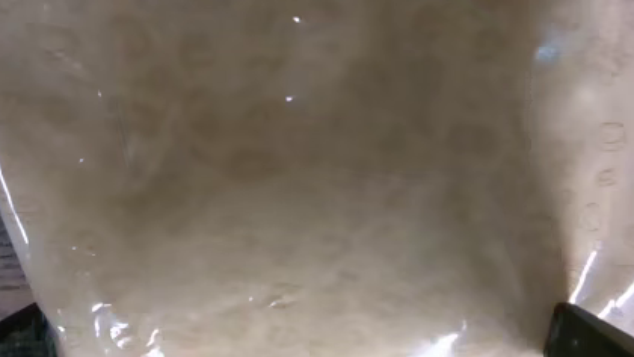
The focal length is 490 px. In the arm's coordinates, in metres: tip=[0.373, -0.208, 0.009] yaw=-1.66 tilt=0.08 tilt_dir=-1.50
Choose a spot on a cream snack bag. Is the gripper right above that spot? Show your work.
Cream snack bag: at (372, 109)
Spot straight below the gripper: (304, 328)
Error right in the image ≈ 0.011 m
Error up in the image ≈ 0.044 m
Image right, in the arm's axes = (cos(yaw), sin(yaw)) = (cos(-1.66), sin(-1.66)) = (-0.089, -0.996)
Image up, in the arm's axes = (-sin(yaw), cos(yaw)) = (0.996, -0.089)
Move = error right × image right + error up × image up = 0.011 × (-0.089, -0.996) + 0.044 × (0.996, -0.089) = (0.043, -0.015) m
New position = tip + move = (0.373, -0.208) + (0.043, -0.015) = (0.416, -0.223) m
Distance to move = √(0.043² + (-0.015)²) = 0.046 m
Lined up (within 0.02 m)? 0.046 ≥ 0.02, so no
